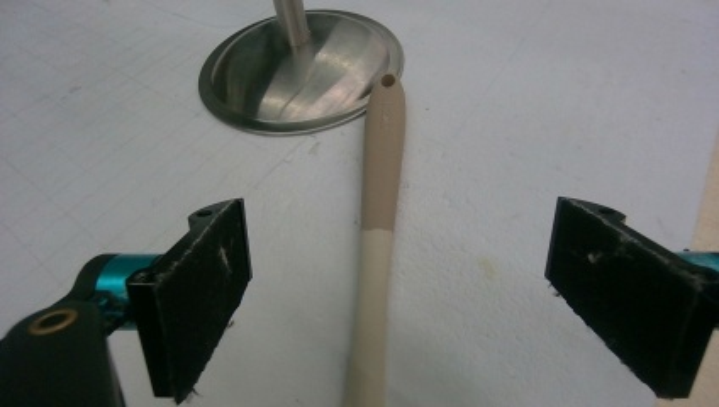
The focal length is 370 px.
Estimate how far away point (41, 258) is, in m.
0.19
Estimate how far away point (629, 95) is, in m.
0.22
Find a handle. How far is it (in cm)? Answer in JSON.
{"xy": [382, 122], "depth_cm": 21.2}
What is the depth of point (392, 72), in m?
0.25
